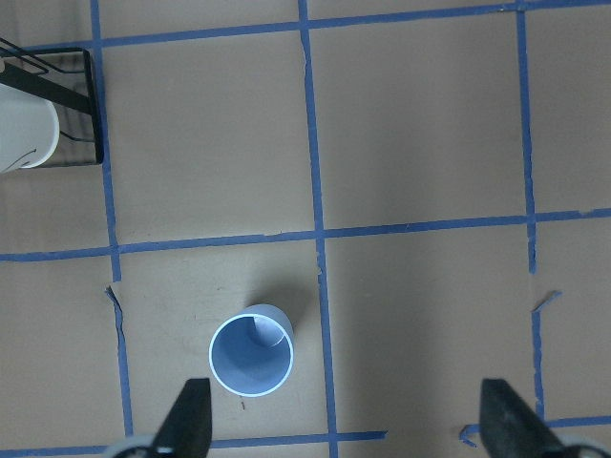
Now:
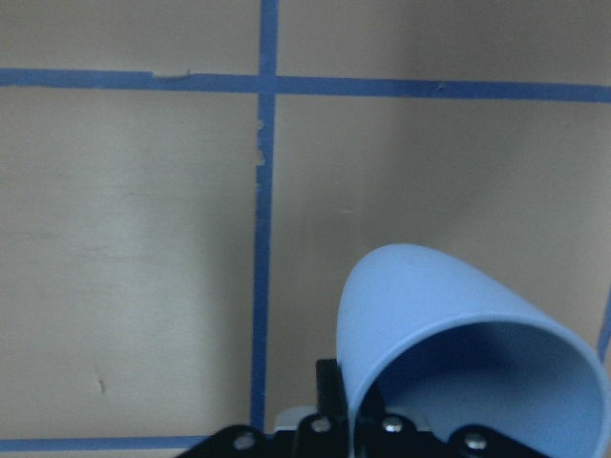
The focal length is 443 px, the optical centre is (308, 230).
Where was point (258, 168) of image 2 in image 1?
[318, 276]
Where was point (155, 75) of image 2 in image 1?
[265, 235]
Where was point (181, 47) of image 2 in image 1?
[277, 221]
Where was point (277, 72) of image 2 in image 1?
[324, 228]
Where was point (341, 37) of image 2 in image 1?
[354, 208]
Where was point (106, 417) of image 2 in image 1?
[241, 425]
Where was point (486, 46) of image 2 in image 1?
[428, 204]
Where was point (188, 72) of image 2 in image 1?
[281, 232]
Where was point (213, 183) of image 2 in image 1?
[295, 286]
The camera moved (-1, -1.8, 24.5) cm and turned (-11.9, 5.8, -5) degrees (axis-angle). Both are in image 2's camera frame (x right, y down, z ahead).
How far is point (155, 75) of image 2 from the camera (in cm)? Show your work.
In image 1: (265, 235)
Lens distortion: small
With the camera's turn undone = (265, 235) rotated by (11.9, -5.8, 5) degrees = (221, 135)
Parallax in x = 221 - 155 = 66 px
Pixels from centre = 221 - 308 = -87 px
Depth = (focal length × move right - pixels from centre × move ahead) / parallax = (443 × (-1) - (-87) × 24.5) / 66 = (-443 - (-2131.5)) / 66 = 1688.5 / 66 = 25.6 cm
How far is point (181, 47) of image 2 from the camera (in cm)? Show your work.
In image 1: (277, 221)
Lens distortion: small
With the camera's turn undone = (277, 221) rotated by (11.9, -5.8, 5) degrees = (235, 122)
Parallax in y = 122 - 47 = 75 px
Pixels from centre = 122 - 230 = -108 px
Depth = (focal length × move down - pixels from centre × move ahead) / parallax = (443 × (-1.8) - (-108) × 24.5) / 75 = (-797.4 - (-2646)) / 75 = 1848.6 / 75 = 24.6 cm
